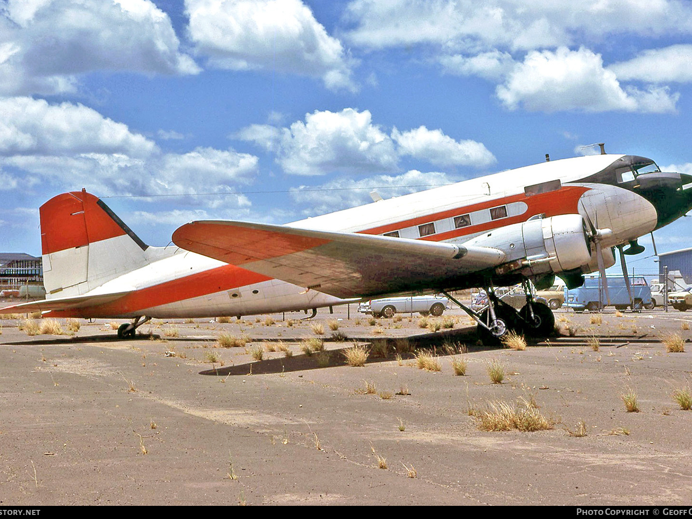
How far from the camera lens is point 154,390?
12.6 meters

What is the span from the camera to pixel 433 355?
16.8 m

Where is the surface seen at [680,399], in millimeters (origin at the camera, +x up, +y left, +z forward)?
(-1967, -4705, 9542)

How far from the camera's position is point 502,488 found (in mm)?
5890

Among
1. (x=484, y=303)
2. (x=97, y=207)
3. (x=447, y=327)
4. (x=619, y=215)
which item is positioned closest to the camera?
(x=619, y=215)

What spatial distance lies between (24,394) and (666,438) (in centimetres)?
1028

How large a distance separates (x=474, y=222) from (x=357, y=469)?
13.1 metres

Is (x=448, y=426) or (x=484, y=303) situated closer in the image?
(x=448, y=426)

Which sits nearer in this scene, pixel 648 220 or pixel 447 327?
pixel 648 220

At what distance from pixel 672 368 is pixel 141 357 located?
1284cm

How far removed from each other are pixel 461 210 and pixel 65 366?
11.1 m

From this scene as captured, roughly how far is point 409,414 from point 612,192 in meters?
11.8

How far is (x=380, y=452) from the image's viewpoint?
748 centimetres

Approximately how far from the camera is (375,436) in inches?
329

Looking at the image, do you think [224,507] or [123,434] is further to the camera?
[123,434]

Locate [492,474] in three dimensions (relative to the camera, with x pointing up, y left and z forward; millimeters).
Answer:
(-2026, -1383, 6398)

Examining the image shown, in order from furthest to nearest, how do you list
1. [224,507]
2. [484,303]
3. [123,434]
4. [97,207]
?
[484,303] → [97,207] → [123,434] → [224,507]

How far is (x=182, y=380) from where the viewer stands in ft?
46.0

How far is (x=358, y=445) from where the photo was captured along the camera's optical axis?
787 centimetres

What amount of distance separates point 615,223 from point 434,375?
27.1 ft

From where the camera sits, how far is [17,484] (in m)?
6.13

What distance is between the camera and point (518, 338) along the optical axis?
712 inches

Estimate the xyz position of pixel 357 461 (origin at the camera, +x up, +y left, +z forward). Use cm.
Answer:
(-210, -12, 709)
